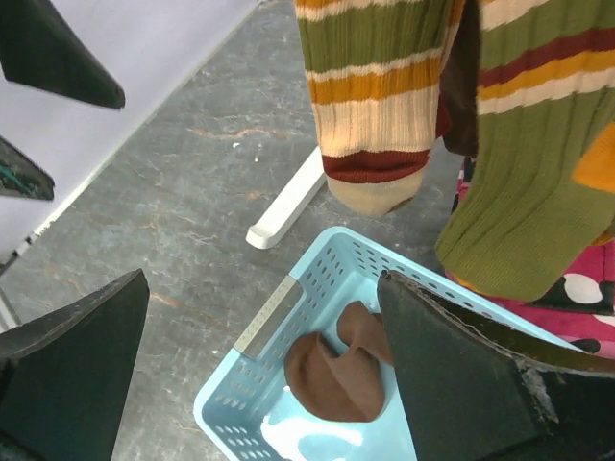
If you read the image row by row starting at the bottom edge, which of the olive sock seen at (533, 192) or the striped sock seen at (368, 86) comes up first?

the olive sock

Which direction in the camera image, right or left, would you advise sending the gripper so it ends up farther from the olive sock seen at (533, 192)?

left

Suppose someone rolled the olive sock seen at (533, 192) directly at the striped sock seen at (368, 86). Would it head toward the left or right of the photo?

left

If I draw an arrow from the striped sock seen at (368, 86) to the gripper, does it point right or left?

left

